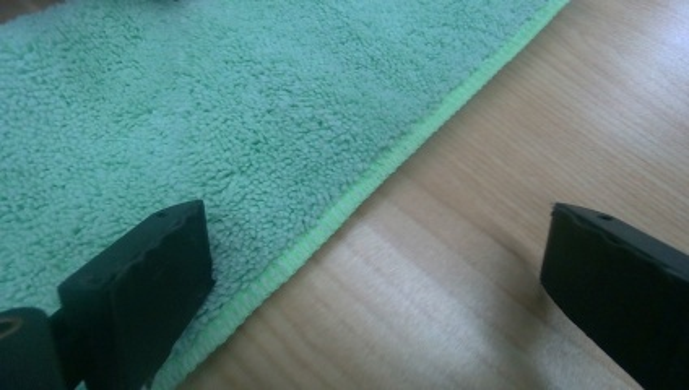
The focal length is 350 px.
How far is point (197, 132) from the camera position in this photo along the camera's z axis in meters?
0.102

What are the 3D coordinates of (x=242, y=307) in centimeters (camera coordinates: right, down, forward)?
(-2.4, 2.7, 8.4)

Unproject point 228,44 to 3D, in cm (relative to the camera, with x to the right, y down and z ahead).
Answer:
(-3.9, -5.1, 11.9)

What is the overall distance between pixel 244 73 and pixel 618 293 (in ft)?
0.364

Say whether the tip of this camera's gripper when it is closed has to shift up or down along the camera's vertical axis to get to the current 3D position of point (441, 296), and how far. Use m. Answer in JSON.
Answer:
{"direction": "down", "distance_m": 0.022}

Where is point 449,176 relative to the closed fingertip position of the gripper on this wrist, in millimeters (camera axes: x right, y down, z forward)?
(25, -12, 1)

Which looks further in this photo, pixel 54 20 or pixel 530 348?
pixel 54 20

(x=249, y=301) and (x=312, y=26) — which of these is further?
(x=312, y=26)

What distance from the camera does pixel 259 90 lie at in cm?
10.9

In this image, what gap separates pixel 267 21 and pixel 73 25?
0.067 meters

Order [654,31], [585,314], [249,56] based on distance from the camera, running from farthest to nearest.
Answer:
[654,31]
[249,56]
[585,314]

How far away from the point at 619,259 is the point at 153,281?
0.086m

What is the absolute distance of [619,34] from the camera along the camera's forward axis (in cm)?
14.5

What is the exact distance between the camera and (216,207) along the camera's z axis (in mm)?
92

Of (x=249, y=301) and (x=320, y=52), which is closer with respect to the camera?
(x=249, y=301)

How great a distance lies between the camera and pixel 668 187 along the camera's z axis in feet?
0.373

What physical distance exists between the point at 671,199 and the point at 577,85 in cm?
5.0

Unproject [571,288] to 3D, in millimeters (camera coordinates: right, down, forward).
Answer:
(50, 21, 77)

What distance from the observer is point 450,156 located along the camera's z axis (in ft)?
0.383

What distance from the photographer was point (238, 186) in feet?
0.311

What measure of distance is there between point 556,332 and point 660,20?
0.146 metres

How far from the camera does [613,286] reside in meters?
0.067

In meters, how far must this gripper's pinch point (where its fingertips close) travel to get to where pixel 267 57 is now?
0.062

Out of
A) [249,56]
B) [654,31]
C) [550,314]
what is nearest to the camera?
[550,314]

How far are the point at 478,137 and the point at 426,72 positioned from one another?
0.028 m

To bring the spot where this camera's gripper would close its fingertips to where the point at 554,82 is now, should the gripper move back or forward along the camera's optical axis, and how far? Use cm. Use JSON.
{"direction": "forward", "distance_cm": 2.0}

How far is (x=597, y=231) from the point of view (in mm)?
70
